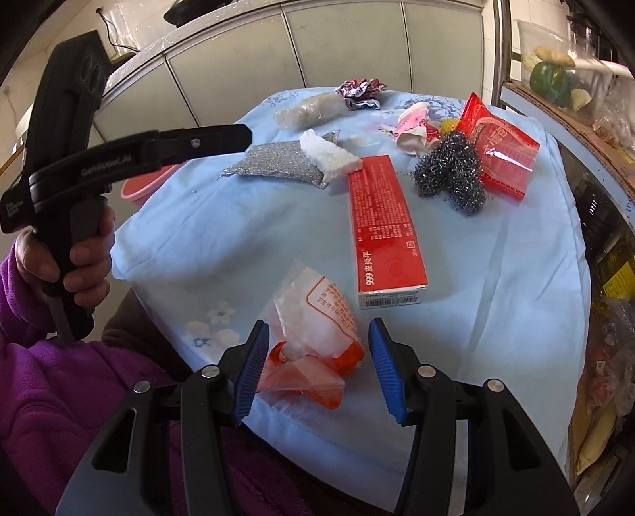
From the lens, point <361, 217> is about 16.5 cm away.
From the viewpoint of this photo, point <383, 443> is 9.8 cm away.
From the viewpoint of this photo, point <243, 62> is 55.7 cm away.
The segment joining point <383, 443> and point <447, 218> has a length of 16.8 cm.
Of point <349, 339> and point <199, 336>, the one in front from the camera's view is point <349, 339>.
Relative to the camera, point <447, 218> sits at a depth of 17.7 cm.
Point <208, 411> has a depth from the camera of 5.5 cm.
